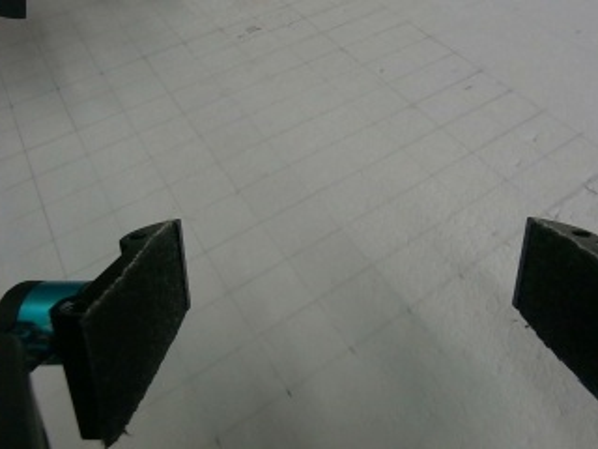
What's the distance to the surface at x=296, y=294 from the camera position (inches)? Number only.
5.6
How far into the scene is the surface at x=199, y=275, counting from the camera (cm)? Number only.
14.8
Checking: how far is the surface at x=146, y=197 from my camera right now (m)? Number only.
0.171
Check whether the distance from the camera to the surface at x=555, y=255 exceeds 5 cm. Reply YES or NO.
YES
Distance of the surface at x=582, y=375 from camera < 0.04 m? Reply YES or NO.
NO
